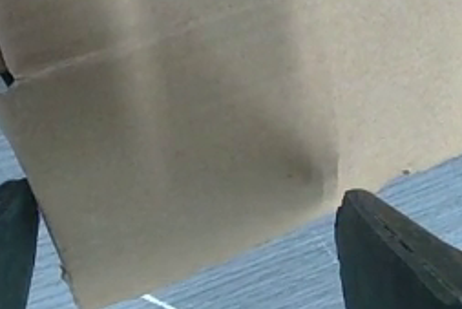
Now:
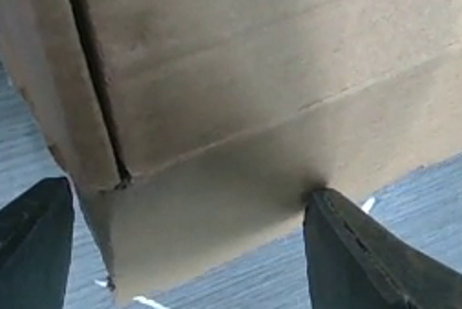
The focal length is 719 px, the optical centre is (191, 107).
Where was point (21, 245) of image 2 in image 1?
on the gripper
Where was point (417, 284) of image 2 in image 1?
on the gripper
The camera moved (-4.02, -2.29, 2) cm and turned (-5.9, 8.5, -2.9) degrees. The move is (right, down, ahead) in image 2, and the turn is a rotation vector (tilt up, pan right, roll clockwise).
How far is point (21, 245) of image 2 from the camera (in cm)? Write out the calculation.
Same point in image 1: it moves with the camera, so can't triangulate
Depth by eye ≈ 10.7 cm
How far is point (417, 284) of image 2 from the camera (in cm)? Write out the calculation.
Same point in image 1: it moves with the camera, so can't triangulate
Depth by eye ≈ 9.1 cm
